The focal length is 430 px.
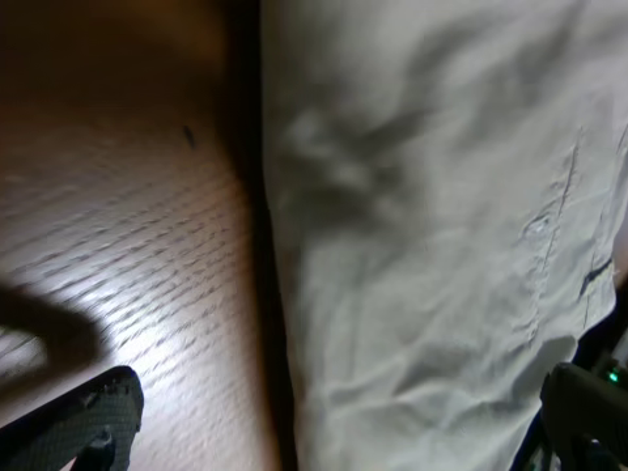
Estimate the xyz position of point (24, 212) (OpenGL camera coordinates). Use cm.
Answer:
(-5.7, 0.4, -8.7)

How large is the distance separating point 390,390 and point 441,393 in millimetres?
34

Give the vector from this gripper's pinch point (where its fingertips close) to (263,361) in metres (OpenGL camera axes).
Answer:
(-0.022, -0.007, -0.044)

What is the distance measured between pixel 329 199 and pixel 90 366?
0.071 m

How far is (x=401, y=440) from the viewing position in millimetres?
162

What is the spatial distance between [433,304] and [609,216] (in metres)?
0.172

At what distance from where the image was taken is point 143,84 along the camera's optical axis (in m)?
0.093

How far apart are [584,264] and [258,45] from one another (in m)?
0.235

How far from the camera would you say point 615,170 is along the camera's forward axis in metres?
0.233

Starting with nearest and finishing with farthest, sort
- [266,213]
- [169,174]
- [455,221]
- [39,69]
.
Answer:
[39,69] < [169,174] < [266,213] < [455,221]

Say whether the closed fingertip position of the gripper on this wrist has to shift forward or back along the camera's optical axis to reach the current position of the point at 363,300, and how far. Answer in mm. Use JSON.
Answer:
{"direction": "forward", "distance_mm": 36}

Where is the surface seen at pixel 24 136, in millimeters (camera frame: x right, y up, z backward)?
(-54, 19, -83)

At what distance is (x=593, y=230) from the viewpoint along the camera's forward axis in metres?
0.240

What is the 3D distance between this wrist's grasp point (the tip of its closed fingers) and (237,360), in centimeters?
4.7

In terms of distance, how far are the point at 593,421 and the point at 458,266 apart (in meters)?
0.088

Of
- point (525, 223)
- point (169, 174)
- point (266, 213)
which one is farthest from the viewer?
point (525, 223)

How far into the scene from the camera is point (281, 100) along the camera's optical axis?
0.103m

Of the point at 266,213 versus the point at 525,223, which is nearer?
the point at 266,213

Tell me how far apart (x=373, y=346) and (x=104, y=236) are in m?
0.087

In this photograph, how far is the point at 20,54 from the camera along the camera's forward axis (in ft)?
0.258

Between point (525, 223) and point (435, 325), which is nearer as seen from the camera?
point (435, 325)

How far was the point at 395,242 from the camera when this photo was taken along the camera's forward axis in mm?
132

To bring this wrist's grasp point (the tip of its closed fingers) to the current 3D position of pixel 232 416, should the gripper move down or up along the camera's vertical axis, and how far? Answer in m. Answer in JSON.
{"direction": "down", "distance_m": 0.024}

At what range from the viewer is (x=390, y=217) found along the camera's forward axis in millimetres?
128

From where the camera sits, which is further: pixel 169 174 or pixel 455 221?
pixel 455 221

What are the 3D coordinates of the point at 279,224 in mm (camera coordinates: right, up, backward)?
(-9, 3, -113)

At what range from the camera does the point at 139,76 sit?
9.2 centimetres
